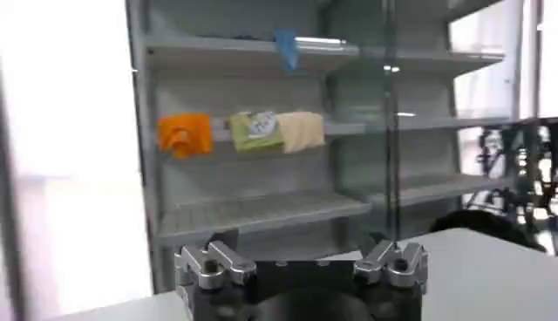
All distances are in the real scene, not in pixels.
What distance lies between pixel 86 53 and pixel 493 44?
223.7cm

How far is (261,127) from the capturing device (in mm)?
1126

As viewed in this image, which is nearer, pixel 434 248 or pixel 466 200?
pixel 434 248

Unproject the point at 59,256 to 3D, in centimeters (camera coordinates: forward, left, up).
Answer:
(145.0, 112.0, -47.1)

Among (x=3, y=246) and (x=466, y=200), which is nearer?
(x=3, y=246)

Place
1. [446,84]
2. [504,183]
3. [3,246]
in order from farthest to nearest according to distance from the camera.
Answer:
[446,84] > [504,183] > [3,246]

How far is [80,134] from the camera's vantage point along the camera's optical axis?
4.731 feet

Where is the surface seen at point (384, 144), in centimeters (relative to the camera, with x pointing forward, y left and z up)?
(122.1, -44.2, 8.4)

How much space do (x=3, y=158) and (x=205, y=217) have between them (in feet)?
3.400

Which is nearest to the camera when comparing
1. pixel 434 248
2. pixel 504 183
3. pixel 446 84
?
pixel 434 248

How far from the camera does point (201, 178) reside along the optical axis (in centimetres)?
142.8

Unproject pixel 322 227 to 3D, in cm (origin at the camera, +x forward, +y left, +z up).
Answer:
(161.4, -23.6, -35.3)

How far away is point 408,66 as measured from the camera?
168.6 centimetres

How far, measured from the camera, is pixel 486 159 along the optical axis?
2.024 m

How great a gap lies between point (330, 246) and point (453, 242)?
3.277 feet

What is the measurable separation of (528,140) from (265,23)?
5.861 ft

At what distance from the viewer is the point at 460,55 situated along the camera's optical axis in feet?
5.032

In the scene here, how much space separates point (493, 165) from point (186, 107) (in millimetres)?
2063

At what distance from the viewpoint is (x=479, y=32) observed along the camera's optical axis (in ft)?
5.346

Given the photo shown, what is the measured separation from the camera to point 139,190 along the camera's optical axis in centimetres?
152.3

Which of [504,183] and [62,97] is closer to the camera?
[62,97]

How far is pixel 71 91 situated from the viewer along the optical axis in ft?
4.663

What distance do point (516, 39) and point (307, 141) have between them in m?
1.584
